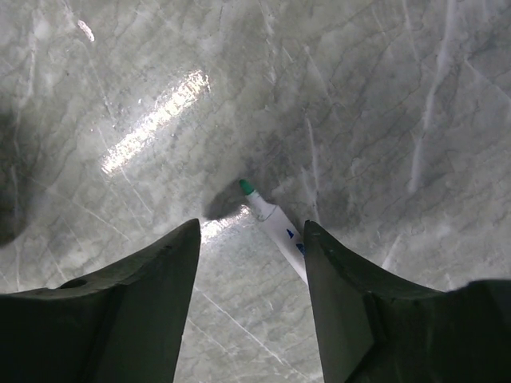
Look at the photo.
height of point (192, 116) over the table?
~0.000 meters.

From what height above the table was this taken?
~0.135 meters.

